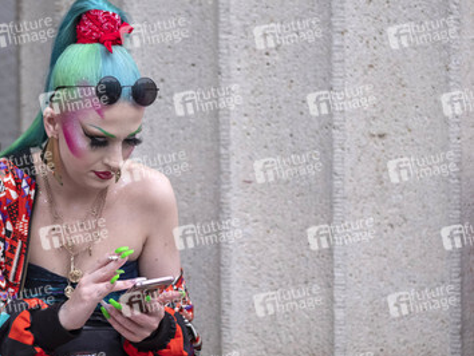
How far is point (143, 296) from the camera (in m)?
3.942
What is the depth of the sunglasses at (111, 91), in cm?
406.1
